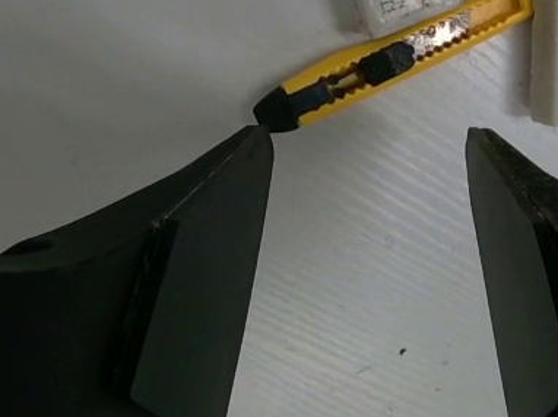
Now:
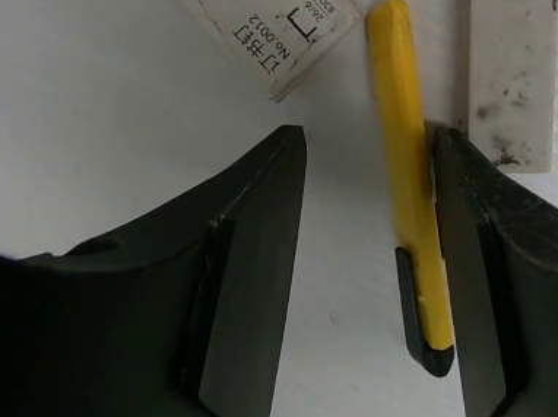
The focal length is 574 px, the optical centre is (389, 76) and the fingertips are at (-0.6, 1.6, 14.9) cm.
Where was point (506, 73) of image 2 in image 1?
out of view
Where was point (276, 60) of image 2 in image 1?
[394, 6]
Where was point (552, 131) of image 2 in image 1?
out of view
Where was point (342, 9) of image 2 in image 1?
out of view
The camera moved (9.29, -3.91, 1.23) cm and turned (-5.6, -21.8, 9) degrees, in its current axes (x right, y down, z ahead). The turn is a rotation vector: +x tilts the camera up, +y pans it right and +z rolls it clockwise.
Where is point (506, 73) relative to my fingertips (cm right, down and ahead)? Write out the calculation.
Match in image 1: out of view, so can't triangulate
Depth by eye ≈ 13.3 cm
Right of the camera = (x - centre x) × depth / focal length = (506 - 389) × 13.3 / 574 = 2.7 cm
Down from the camera = (y - centre y) × depth / focal length = (73 - 76) × 13.3 / 574 = -0.1 cm
Offset = (right, down, depth) - fingertips = (2.7, -0.1, 13.3) - (-0.6, 1.6, 14.9) = (3.3, -1.7, -1.6) cm
Between the fingers? no
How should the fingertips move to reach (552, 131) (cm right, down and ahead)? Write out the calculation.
Match in image 1: out of view, so can't triangulate
Depth by eye ≈ 13.7 cm
Right of the camera = (x - centre x) × depth / focal length = (552 - 389) × 13.7 / 574 = 3.9 cm
Down from the camera = (y - centre y) × depth / focal length = (131 - 76) × 13.7 / 574 = 1.3 cm
Offset = (right, down, depth) - fingertips = (3.9, 1.3, 13.7) - (-0.6, 1.6, 14.9) = (4.5, -0.3, -1.2) cm
Between the fingers? maybe
